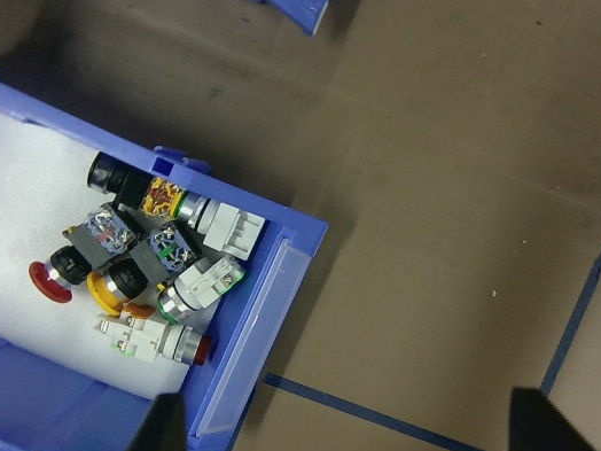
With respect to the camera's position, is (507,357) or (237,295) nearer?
(237,295)

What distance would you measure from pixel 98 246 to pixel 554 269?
0.369 metres

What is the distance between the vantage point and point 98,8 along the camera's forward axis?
1.390 ft

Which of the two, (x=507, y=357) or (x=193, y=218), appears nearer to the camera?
(x=193, y=218)

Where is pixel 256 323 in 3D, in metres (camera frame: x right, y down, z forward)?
(-0.029, 0.065, 0.356)

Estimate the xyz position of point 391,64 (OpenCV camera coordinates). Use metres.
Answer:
(0.075, -0.133, 0.433)

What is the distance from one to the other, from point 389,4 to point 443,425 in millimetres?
360

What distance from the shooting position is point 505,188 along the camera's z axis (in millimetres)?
445

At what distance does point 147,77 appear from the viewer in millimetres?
430

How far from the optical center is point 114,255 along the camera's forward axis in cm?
37.5

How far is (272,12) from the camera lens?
42.6 centimetres

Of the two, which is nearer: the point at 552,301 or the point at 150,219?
the point at 150,219

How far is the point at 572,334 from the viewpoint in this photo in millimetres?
459

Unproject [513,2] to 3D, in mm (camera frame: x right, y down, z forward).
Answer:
(176, -184, 430)

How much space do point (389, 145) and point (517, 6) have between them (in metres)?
0.156

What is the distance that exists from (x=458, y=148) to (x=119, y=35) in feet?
0.960

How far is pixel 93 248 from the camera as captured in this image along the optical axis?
37.5 cm

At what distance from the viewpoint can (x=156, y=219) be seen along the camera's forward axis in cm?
39.0

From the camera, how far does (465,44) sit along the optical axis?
433 mm

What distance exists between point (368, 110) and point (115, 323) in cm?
25.6

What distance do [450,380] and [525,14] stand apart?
315mm
